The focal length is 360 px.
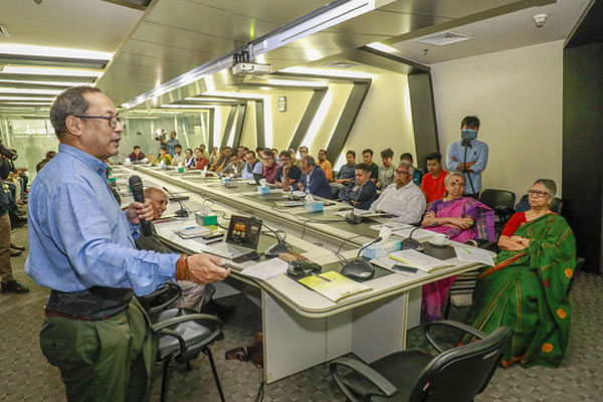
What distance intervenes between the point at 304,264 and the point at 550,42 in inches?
192

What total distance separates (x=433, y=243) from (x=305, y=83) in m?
6.66

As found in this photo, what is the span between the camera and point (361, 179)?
4.11 m

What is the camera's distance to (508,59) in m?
5.15

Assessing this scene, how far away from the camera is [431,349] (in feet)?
8.33

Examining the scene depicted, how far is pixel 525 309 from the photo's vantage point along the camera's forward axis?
2221mm

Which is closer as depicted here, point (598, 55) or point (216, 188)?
point (598, 55)

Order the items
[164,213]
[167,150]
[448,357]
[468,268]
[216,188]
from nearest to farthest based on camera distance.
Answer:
[448,357] < [468,268] < [164,213] < [216,188] < [167,150]

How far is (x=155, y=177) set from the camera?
7.49 metres

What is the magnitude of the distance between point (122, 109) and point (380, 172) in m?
8.20

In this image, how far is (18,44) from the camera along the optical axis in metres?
4.54

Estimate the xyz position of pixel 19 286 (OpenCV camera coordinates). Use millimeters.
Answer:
(-2811, 857, 3566)

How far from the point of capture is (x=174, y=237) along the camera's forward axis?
8.75ft

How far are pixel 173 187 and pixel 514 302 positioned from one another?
198 inches

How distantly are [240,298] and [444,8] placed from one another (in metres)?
2.89

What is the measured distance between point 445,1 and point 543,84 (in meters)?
3.32

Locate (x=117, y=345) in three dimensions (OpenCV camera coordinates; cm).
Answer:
(-67, 52, 130)

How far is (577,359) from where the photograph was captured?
2.37 meters

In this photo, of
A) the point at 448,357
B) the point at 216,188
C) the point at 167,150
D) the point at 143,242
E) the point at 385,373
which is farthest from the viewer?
the point at 167,150

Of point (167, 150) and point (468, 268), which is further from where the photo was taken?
point (167, 150)

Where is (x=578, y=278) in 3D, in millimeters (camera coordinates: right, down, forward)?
(2897, 815, 3742)

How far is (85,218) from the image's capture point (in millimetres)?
1121

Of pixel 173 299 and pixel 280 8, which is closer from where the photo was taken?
pixel 173 299
